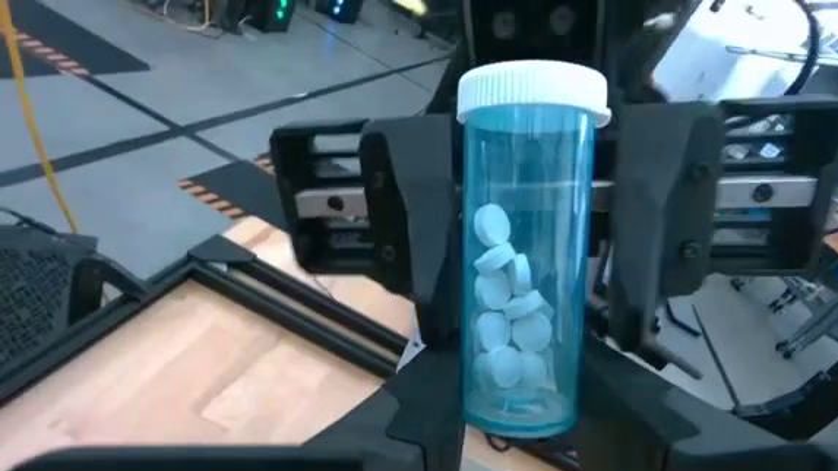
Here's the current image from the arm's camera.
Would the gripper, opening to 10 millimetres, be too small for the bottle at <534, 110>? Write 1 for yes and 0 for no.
1
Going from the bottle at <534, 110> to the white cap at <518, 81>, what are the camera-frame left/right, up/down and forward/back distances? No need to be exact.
3 millimetres left, then 5 millimetres up, then 0 millimetres back
